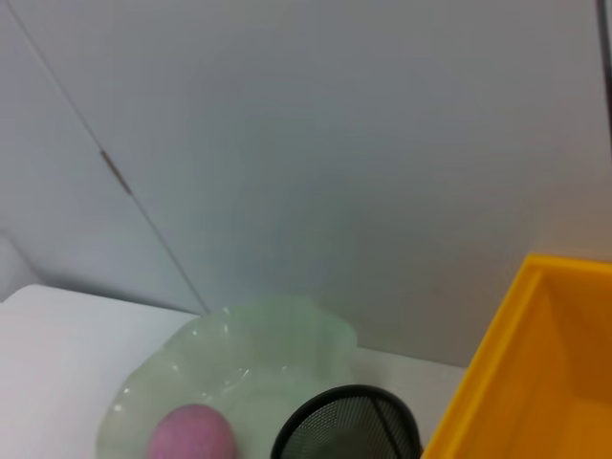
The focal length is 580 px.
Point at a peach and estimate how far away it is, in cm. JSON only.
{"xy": [192, 435], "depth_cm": 41.5}
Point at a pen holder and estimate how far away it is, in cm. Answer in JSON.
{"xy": [349, 425], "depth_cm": 34.6}
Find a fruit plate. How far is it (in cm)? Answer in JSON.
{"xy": [278, 345], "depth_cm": 50.3}
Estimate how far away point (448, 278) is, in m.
0.391
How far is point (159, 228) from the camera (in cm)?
55.3
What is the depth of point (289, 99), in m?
0.357
